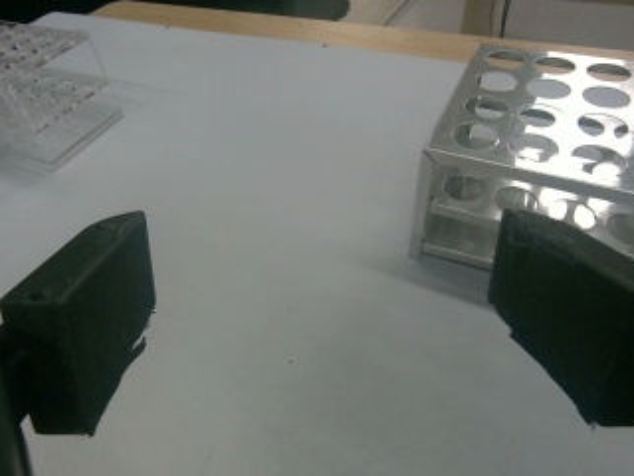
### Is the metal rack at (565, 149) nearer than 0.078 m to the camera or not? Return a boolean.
false

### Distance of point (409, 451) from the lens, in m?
0.174

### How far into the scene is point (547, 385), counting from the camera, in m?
0.190

